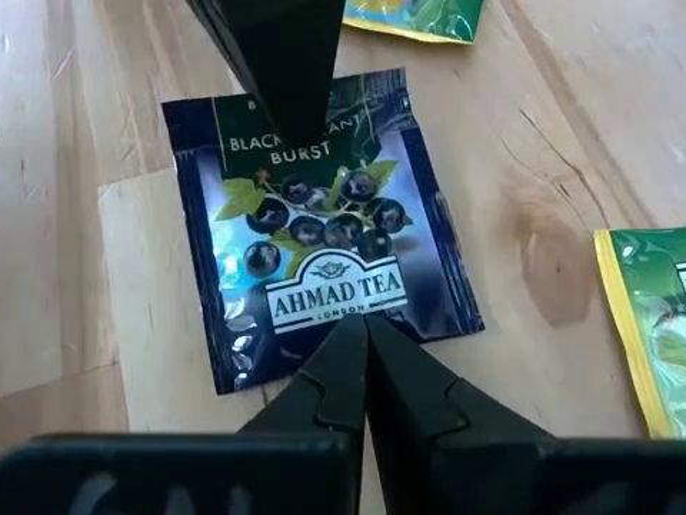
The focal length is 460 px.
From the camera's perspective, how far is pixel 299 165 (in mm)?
124

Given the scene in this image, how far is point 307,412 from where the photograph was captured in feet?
0.203

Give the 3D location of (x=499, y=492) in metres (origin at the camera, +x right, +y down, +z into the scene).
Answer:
(0.015, 0.022, 0.044)

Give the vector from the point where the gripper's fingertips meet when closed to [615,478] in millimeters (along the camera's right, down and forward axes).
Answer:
(14, -3, -74)

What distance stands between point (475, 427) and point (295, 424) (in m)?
0.023

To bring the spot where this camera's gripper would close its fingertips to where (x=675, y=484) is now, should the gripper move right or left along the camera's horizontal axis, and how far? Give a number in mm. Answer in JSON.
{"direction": "right", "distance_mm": 19}

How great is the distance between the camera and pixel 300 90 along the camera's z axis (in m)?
0.110

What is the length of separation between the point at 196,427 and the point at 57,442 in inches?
3.56

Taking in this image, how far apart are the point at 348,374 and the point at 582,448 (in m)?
0.043

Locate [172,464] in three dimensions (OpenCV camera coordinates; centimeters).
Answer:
(-1.3, 1.5, 3.3)

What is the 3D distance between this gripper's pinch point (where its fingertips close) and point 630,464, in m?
0.076

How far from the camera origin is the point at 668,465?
36 mm

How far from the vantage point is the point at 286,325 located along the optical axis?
0.114 metres

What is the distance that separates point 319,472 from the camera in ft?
0.112

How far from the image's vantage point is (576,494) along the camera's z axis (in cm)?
3.6

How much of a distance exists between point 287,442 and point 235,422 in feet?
0.295

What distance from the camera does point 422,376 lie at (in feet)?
0.245

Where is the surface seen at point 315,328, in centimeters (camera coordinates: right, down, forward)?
(-0.7, 1.7, 11.4)

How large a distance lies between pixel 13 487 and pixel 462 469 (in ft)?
0.140

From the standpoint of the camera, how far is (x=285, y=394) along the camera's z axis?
68 millimetres
